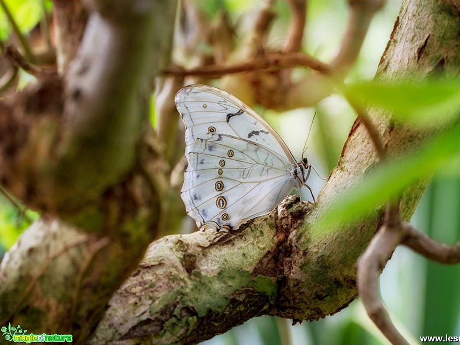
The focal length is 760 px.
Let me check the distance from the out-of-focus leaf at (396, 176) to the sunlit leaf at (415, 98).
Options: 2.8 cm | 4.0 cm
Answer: 2.8 cm
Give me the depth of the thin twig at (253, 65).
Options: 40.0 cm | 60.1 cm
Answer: 40.0 cm
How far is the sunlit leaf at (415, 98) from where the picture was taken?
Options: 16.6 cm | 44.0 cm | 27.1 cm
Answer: 27.1 cm
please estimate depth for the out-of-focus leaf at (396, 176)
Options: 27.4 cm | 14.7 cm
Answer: 27.4 cm
